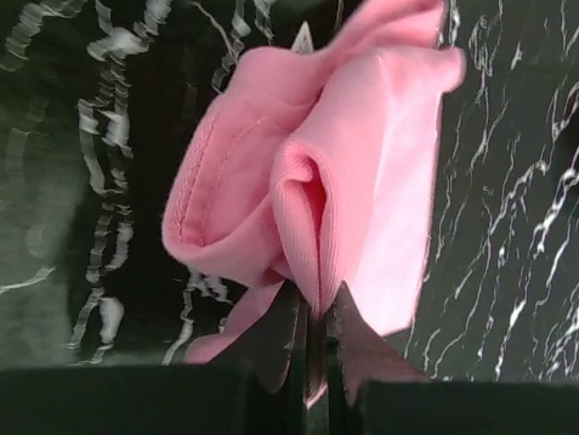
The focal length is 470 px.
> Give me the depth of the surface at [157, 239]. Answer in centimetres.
25.7
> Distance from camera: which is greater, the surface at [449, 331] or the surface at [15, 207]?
surface at [449, 331]
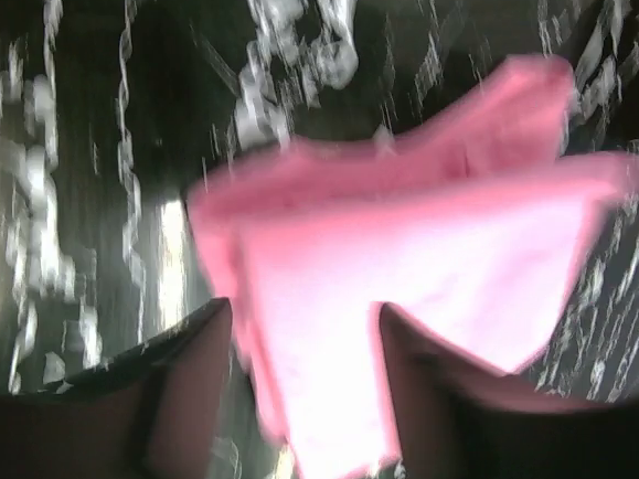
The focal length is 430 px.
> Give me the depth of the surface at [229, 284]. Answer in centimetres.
22.9
